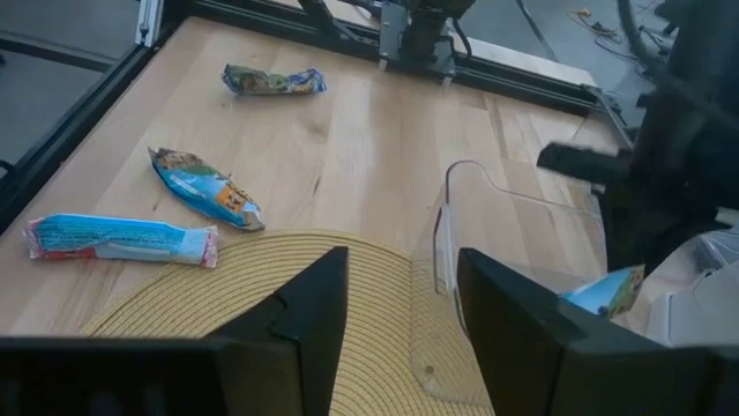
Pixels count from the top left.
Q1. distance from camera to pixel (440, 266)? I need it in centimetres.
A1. The depth is 26.5 centimetres.

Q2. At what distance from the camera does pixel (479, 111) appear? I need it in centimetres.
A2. It's about 57.7 centimetres away.

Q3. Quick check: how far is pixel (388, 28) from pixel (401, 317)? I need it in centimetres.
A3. 48.5 centimetres

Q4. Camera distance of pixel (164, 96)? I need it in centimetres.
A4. Pixel (164, 96) sits about 42.8 centimetres away.

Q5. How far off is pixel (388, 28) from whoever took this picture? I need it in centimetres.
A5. 61.2 centimetres.

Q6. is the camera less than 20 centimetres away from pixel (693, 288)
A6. No.

